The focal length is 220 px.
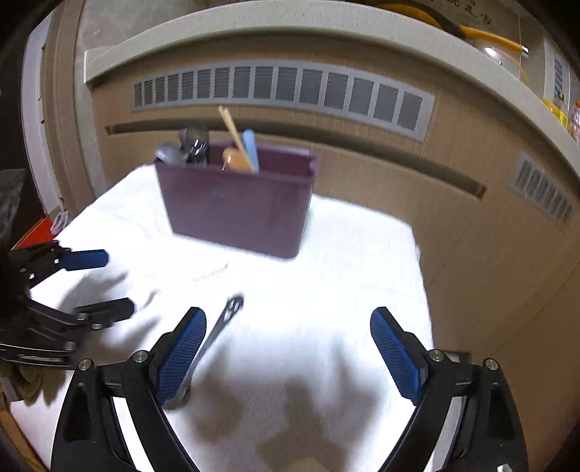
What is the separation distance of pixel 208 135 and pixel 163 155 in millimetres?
70

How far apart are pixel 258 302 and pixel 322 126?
269mm

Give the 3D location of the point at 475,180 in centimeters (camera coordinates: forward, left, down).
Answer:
(26.8, -32.0, -11.3)

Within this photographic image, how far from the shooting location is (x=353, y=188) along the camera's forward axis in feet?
1.17

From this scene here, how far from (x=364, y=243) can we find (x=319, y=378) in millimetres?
194

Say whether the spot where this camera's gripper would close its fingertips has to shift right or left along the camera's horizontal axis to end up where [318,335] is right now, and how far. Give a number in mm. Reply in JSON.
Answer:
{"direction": "right", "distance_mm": 27}

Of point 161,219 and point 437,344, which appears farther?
point 437,344

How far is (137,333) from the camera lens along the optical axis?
0.554ft

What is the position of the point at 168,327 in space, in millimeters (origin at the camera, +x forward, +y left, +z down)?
(181, 114, 77)

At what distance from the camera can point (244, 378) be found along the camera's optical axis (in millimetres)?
159

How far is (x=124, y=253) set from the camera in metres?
0.24

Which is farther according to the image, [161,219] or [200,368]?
[161,219]

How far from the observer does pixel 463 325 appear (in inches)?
19.13

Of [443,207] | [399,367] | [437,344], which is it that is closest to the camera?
[399,367]

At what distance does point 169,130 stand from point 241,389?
473mm

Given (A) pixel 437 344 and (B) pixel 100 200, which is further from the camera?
(A) pixel 437 344

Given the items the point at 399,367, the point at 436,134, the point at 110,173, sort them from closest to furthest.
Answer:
the point at 399,367
the point at 436,134
the point at 110,173

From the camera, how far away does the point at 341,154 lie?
328mm

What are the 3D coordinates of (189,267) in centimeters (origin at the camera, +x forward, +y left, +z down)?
(24.0, 11.5, 2.4)

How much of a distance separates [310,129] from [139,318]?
34.6 centimetres

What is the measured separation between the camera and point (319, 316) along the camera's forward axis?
0.21m

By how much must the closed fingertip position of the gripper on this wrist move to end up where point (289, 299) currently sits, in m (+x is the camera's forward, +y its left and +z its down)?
(0.095, 0.001, 0.018)

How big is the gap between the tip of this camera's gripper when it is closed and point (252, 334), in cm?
8.3

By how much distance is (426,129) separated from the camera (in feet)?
0.84

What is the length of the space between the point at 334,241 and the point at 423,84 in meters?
0.28

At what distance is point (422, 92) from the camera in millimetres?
223

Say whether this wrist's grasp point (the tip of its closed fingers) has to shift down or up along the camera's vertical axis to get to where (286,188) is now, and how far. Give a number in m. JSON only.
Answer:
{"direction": "up", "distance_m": 0.089}
